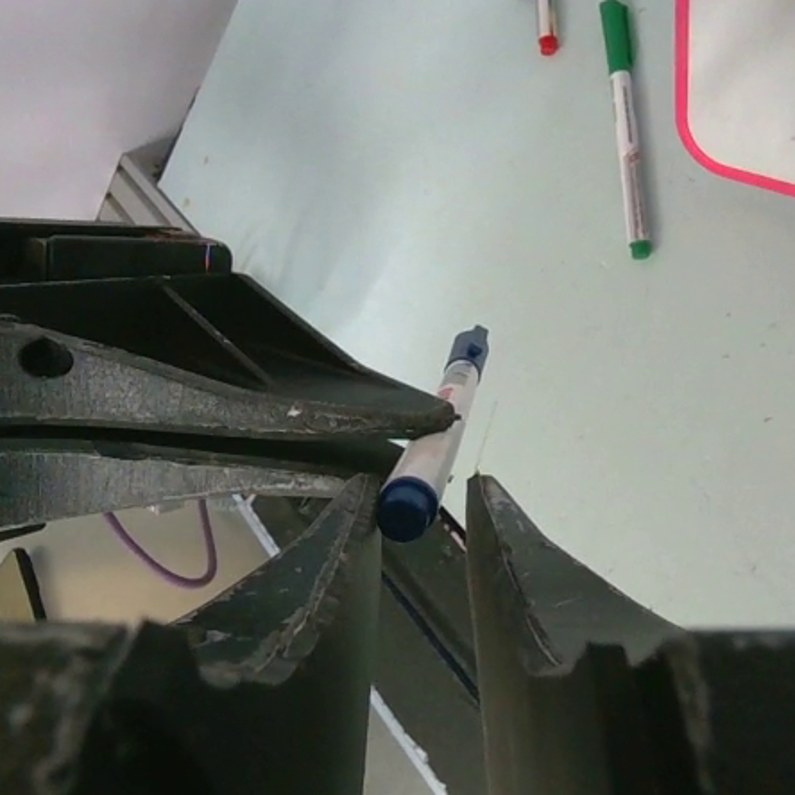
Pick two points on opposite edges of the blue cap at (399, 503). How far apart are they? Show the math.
Actual size ≈ 1.0 cm
Edges: (384, 487), (425, 529)
Size in pixels = √((425 - 384)² + (529 - 487)²) = 59 px
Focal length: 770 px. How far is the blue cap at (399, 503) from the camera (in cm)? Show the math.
Distance = focal length · actual size / size in pixels = 770 · 1.0 / 59 = 13.1 cm
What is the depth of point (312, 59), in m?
0.572
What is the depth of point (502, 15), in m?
0.464
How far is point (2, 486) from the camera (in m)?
0.153
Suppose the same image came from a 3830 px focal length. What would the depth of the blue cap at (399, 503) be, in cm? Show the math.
Distance = focal length · actual size / size in pixels = 3830 · 1.0 / 59 = 64.9 cm
